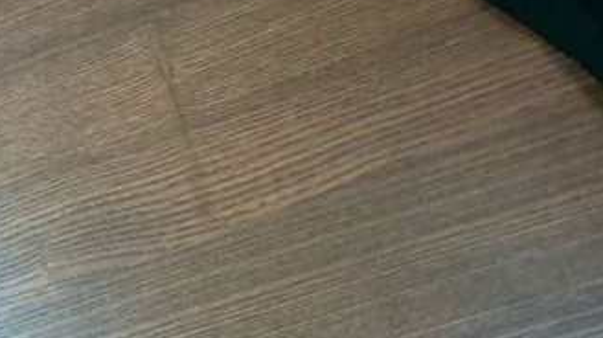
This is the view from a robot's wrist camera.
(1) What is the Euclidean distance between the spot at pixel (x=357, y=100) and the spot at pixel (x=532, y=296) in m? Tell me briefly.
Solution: Estimated: 0.101 m.
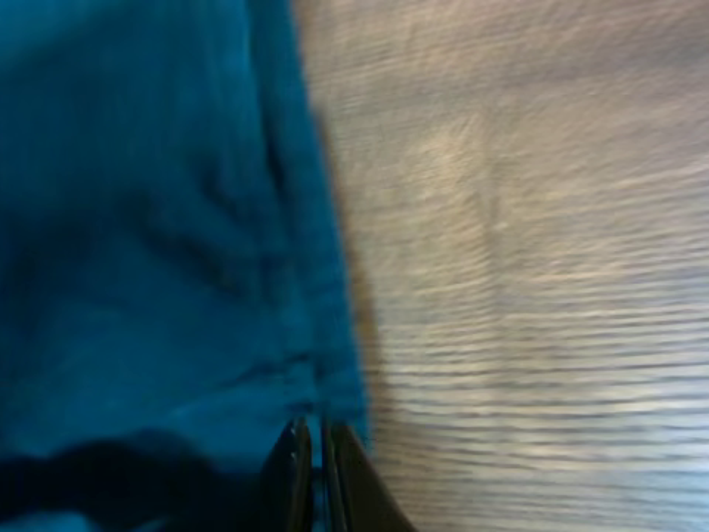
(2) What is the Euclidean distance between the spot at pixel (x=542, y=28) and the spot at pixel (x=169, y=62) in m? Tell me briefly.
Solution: Estimated: 0.113 m.
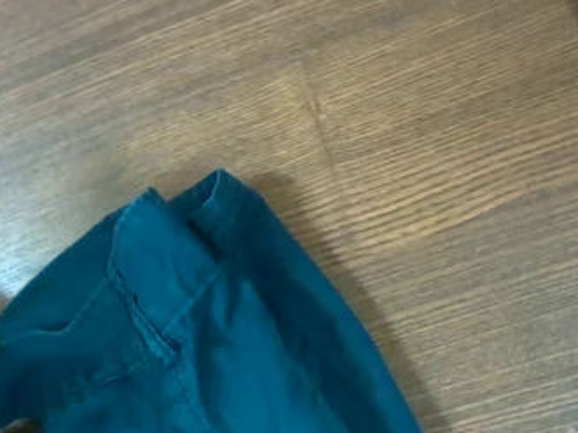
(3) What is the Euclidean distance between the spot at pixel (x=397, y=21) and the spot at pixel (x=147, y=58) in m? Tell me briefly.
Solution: Estimated: 0.125 m.
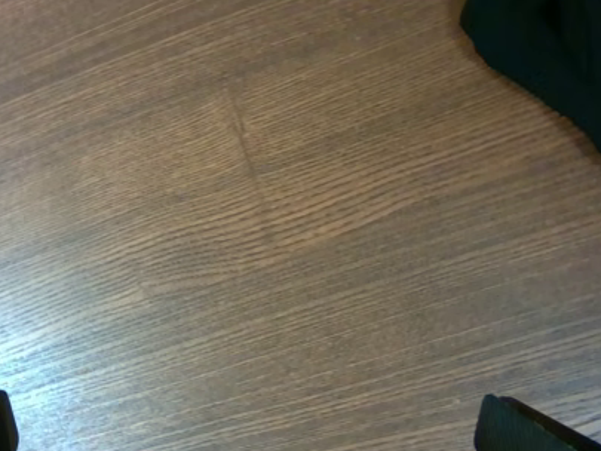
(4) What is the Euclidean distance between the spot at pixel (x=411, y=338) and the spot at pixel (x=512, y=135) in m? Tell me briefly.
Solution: Estimated: 0.114 m.
